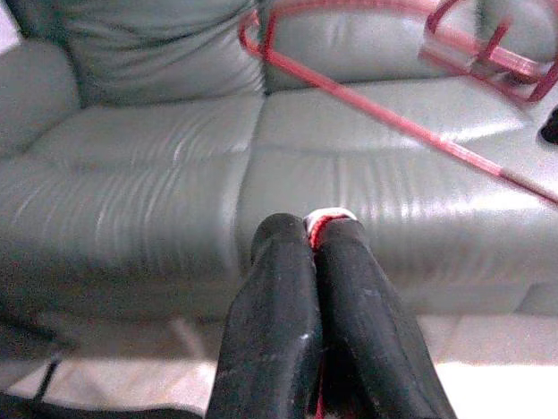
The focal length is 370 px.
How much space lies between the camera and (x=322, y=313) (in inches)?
2.54

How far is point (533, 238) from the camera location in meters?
0.507

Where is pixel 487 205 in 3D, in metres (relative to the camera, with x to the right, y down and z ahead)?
(0.299, -0.006, 0.514)

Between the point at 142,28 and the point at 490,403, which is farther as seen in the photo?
the point at 142,28

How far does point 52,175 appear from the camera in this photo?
640 mm

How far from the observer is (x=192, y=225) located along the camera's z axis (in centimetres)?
54.7

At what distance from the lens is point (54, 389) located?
773 millimetres

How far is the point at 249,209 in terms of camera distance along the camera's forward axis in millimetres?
555

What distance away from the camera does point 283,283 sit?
6.2cm

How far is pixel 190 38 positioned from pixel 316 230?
0.868m

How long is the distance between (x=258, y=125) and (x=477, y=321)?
624 mm

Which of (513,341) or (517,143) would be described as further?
(513,341)

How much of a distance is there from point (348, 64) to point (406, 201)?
1.408 ft

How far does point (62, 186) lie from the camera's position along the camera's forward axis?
613mm

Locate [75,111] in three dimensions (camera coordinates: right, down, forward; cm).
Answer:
(-49.2, -23.7, 88.1)

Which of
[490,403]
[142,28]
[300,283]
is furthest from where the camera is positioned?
[142,28]

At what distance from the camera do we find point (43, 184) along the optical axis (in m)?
0.615

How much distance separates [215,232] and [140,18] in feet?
1.899

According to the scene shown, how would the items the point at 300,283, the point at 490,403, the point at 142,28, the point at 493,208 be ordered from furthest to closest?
the point at 142,28
the point at 490,403
the point at 493,208
the point at 300,283

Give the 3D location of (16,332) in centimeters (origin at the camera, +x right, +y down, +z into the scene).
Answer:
(-58.6, 27.5, 81.6)

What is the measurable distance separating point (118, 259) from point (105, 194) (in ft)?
0.358

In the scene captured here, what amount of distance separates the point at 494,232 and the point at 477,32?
0.554 m

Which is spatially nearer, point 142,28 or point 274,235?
point 274,235
